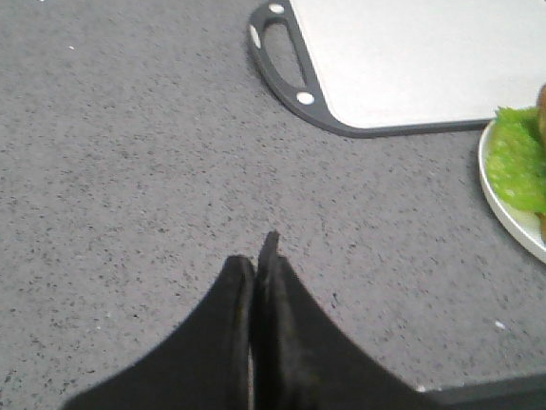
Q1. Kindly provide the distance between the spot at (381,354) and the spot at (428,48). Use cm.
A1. 33.1 cm.

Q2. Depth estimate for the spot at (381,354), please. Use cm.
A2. 28.9 cm.

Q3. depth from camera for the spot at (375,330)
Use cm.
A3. 29.8 cm.

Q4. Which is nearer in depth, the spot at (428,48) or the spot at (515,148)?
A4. The spot at (515,148).

